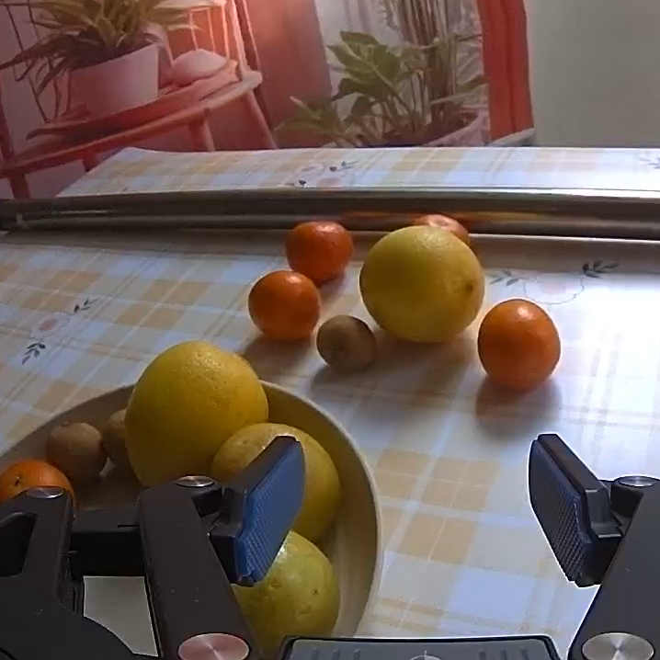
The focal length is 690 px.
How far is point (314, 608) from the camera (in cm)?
18.1
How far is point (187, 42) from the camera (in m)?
0.94
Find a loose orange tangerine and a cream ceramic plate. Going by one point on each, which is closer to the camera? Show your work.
Loose orange tangerine: at (517, 342), depth: about 28.2 cm
Cream ceramic plate: at (361, 520), depth: about 21.9 cm
Depths: 21.9 < 28.2
Closer to the camera: cream ceramic plate
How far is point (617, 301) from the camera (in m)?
0.33
